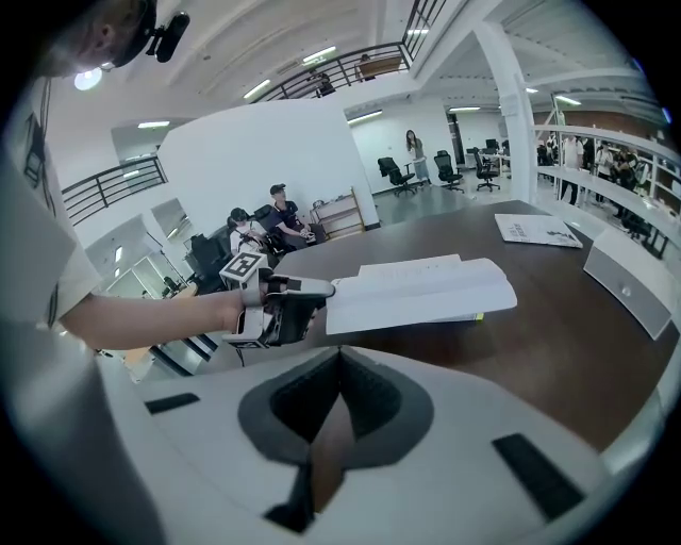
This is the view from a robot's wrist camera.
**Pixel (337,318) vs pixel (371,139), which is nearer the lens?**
pixel (337,318)

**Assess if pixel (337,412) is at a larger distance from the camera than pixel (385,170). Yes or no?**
no

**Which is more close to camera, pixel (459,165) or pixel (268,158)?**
pixel (268,158)

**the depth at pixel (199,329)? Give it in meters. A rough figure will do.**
0.2 metres

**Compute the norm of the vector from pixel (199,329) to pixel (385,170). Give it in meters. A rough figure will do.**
4.8 metres

